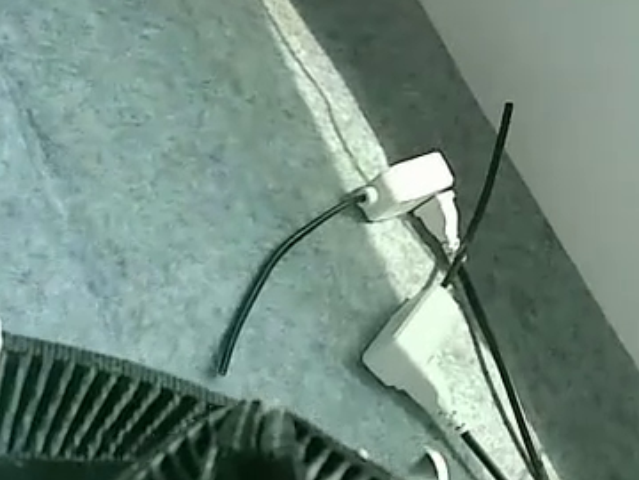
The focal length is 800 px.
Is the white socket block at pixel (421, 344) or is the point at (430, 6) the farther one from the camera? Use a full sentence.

Of the white socket block at pixel (421, 344) and the point at (430, 6), the one with the larger depth is the point at (430, 6).

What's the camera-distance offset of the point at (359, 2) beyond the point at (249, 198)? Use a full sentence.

Along the optical axis, the point at (359, 2) is offset behind the point at (249, 198) by 11.9 centimeters.

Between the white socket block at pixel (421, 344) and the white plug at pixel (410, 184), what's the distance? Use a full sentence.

The white socket block at pixel (421, 344) and the white plug at pixel (410, 184) are 9.5 centimeters apart.

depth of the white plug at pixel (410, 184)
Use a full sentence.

The camera is separated from the white plug at pixel (410, 184) by 44.9 centimeters.

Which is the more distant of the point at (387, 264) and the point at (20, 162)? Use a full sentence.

Between the point at (387, 264) and the point at (20, 162), the more distant from the lens is the point at (387, 264).

